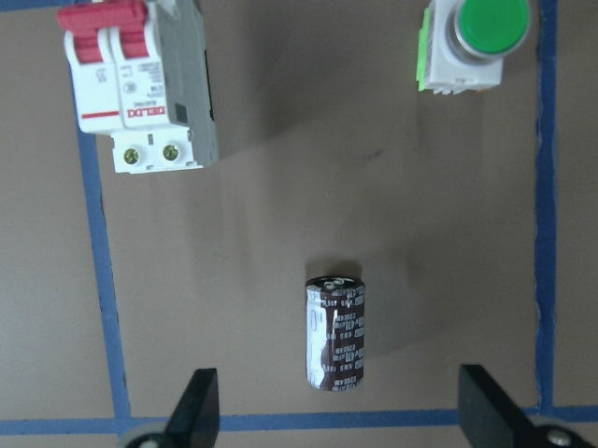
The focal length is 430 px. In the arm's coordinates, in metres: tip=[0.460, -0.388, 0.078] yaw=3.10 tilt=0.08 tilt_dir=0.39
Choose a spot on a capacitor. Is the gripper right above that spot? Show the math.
Capacitor: pixel (334, 296)
Spot straight below the gripper: (334, 331)
Error right in the picture ≈ -0.001 m
Error up in the picture ≈ 0.017 m
Picture right, in the arm's axes = (cos(yaw), sin(yaw)) = (cos(3.10), sin(3.10)) = (-0.999, 0.042)
Picture up, in the arm's axes = (-sin(yaw), cos(yaw)) = (-0.042, -0.999)
Move = error right × picture right + error up × picture up = -0.001 × (-0.999, 0.042) + 0.017 × (-0.042, -0.999) = (0.000, -0.017) m
New position = tip + move = (0.460, -0.388) + (0.000, -0.017) = (0.460, -0.405) m
Length of the move = √(0.000² + (-0.017)²) = 0.017 m
Lined up (within 0.02 m)? 0.017 < 0.02, so yes
